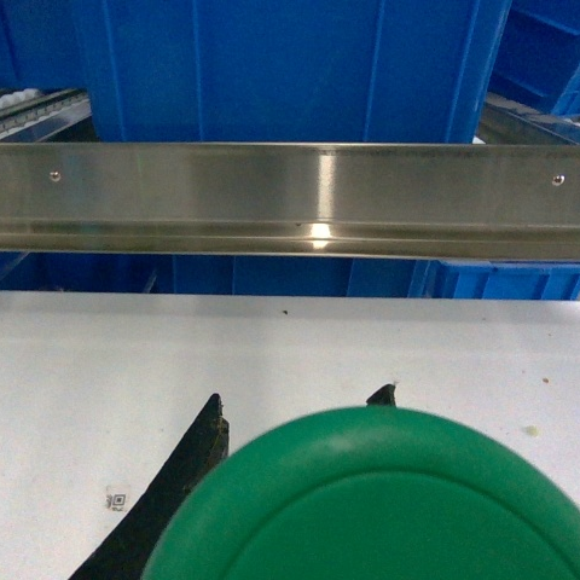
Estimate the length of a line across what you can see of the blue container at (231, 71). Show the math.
Actual size ≈ 31.1 cm
Opposite edges: (86, 71), (489, 71)
Size in the image = 489 - 86 = 403 px
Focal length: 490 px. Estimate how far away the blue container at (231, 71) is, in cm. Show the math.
Depth = focal length · actual size / size in the image = 490 · 31.1 / 403 = 37.8 cm
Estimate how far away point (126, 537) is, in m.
0.08
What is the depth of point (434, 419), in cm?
7.5
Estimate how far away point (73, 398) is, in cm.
41.2
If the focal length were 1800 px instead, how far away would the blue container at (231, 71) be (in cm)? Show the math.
Depth = focal length · actual size / size in the image = 1800 · 31.1 / 403 = 138.9 cm
